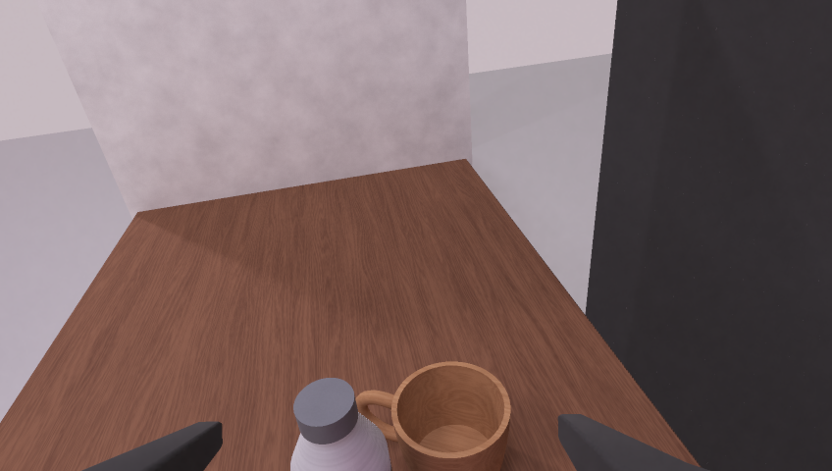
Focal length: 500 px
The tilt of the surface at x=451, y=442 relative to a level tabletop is 0°.
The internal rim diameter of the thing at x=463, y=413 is 0.072 m.
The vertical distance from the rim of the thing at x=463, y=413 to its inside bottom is 0.057 m.
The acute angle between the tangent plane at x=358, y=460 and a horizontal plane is 65°.
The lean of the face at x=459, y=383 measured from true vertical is 5°.
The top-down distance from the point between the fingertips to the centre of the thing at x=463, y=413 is 0.127 m.
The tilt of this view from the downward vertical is 59°.
